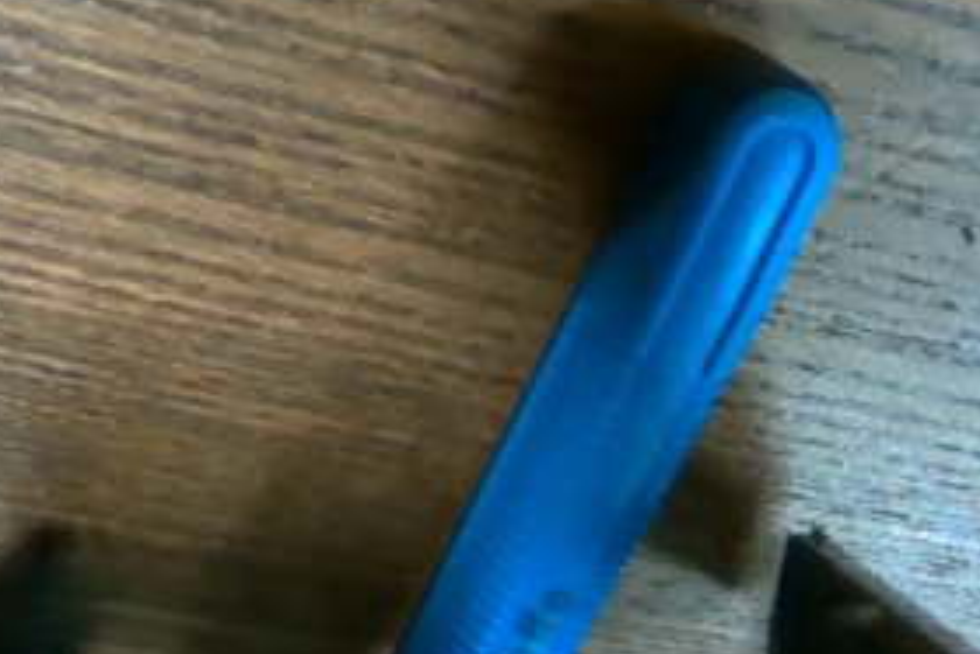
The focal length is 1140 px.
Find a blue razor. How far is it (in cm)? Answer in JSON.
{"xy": [722, 197], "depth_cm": 6.9}
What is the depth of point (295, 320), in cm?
9.0
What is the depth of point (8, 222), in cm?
8.6
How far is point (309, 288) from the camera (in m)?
0.09
